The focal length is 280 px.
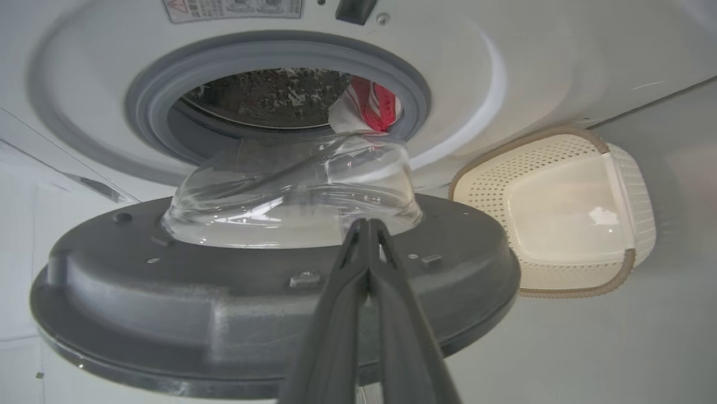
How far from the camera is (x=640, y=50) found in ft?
0.635

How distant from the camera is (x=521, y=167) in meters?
0.439

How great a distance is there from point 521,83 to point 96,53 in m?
0.333

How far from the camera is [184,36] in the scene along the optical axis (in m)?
0.178

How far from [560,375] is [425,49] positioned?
574 mm

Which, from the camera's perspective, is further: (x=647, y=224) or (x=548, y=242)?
(x=548, y=242)

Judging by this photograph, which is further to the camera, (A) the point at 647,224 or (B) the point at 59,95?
(A) the point at 647,224

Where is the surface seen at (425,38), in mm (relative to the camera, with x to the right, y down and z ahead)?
(48, -134, 198)

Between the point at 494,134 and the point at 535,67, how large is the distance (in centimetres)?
13.4

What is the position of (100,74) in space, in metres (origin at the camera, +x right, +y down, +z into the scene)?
(-0.200, -0.116, 0.204)

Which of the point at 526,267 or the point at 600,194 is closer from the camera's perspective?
the point at 600,194

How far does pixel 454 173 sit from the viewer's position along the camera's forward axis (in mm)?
515

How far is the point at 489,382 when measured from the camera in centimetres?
61.7

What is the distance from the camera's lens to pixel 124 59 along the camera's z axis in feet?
0.631

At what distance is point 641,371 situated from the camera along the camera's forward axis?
14.73 inches

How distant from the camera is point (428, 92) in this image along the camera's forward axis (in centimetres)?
26.2

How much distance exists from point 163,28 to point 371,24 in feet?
0.441
